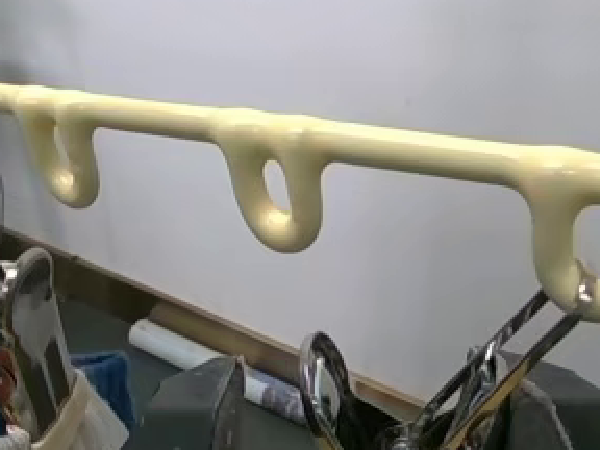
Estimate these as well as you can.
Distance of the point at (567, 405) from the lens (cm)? 8.0 cm
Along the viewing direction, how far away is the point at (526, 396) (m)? 0.089 m
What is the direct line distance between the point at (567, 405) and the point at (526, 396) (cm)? 0.9 cm
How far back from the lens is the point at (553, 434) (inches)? 3.1 in
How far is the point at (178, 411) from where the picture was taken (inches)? 3.3 in
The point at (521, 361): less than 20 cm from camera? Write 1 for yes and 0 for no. 1
